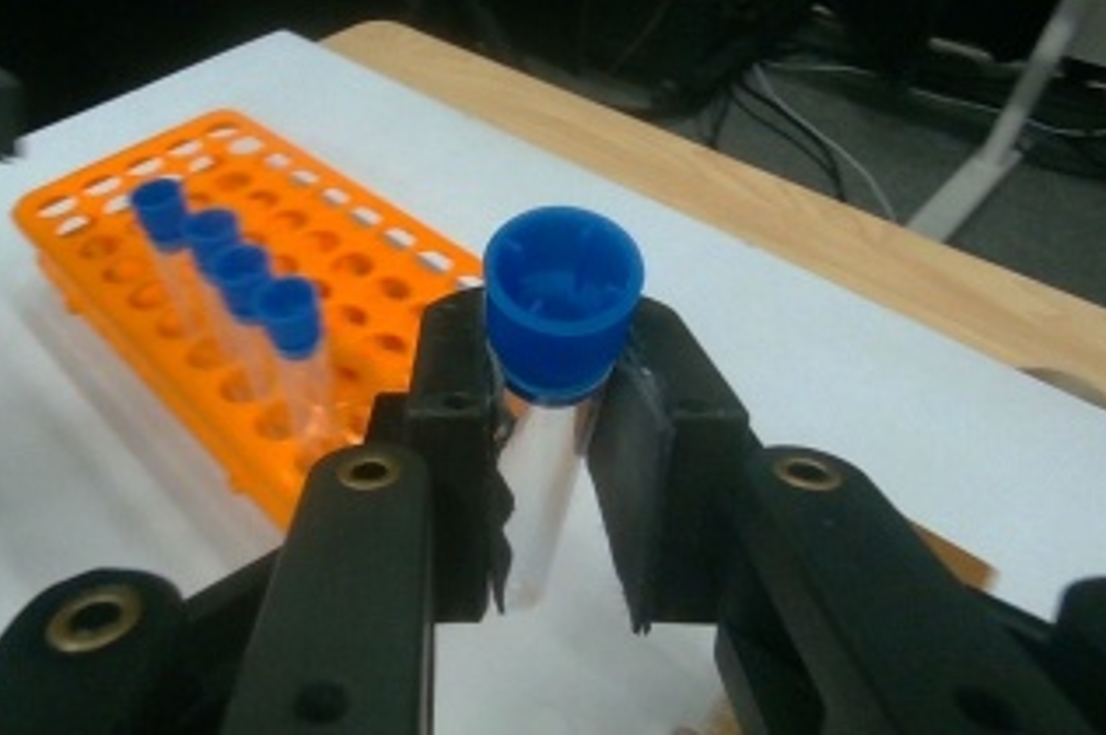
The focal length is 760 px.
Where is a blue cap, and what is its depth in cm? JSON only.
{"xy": [589, 260], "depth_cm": 7.8}
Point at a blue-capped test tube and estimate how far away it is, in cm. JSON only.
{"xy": [285, 299], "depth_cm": 19.6}
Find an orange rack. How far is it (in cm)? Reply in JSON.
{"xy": [383, 267], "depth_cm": 31.0}
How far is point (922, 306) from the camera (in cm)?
38.3
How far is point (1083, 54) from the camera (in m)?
1.301
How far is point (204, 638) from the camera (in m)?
0.064
